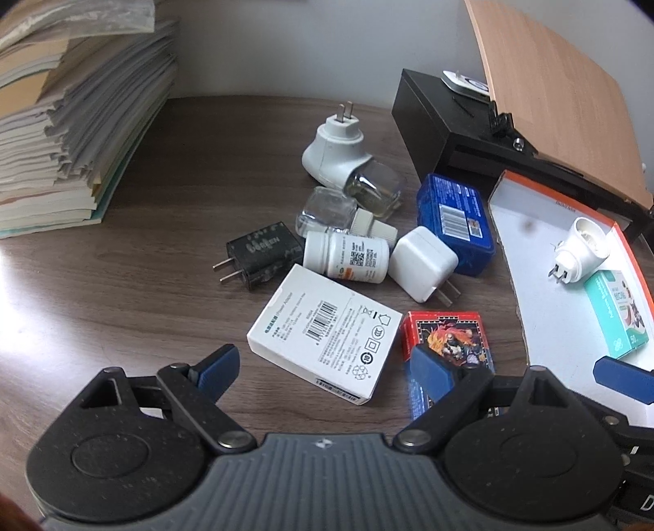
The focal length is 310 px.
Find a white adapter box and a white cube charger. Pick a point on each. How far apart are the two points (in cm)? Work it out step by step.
White adapter box: at (323, 339), depth ≈ 17.0 cm
White cube charger: at (423, 264), depth ≈ 19.7 cm
Gap in the image plane ≈ 8.0 cm
Depth gap = 19.7 - 17.0 = 2.7 cm
Straight-line distance = √(gap in the image plane² + depth gap²) = √(8.0² + 2.7²) = 8.4 cm
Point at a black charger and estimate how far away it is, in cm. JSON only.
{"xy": [262, 253], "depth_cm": 20.4}
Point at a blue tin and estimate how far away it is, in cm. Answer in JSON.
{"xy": [454, 221], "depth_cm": 23.4}
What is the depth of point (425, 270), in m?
0.20
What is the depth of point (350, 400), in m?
0.17
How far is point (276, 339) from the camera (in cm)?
16.7
